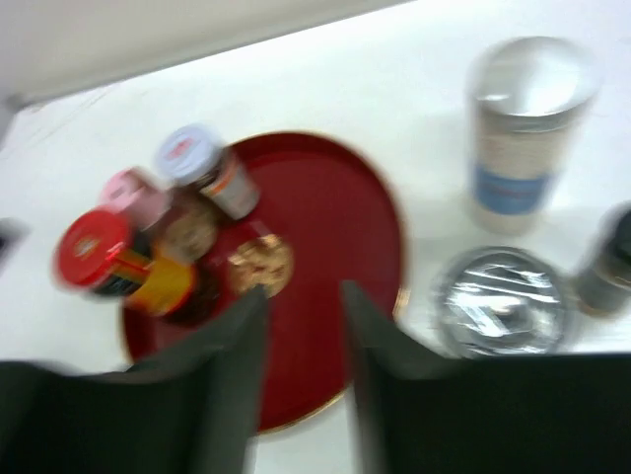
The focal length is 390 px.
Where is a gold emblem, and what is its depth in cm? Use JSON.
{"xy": [261, 261], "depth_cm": 39.0}
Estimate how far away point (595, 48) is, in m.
0.37
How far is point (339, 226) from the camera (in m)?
0.38
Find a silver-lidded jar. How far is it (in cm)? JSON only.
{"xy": [535, 84], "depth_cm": 20.4}
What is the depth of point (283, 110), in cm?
47.3
